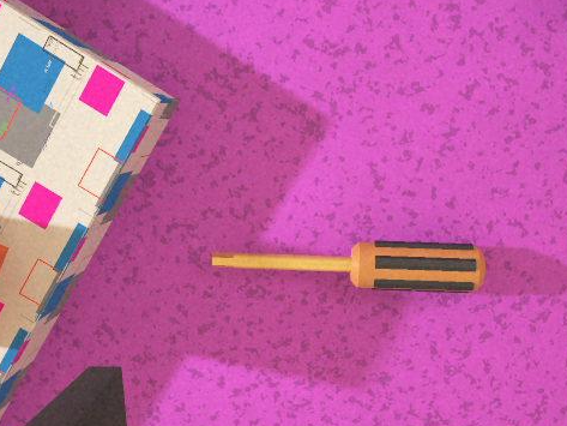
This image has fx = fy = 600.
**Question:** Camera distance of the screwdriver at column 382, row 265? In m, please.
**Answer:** 0.259m.

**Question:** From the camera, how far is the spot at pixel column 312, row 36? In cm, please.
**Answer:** Looks like 26.8cm.

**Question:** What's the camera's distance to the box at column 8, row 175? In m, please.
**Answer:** Estimated at 0.254m.

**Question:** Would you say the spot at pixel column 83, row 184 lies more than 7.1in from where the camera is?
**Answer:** Yes

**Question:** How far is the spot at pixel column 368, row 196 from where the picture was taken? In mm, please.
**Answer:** Close to 277mm.

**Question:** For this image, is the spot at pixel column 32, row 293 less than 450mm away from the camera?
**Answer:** Yes

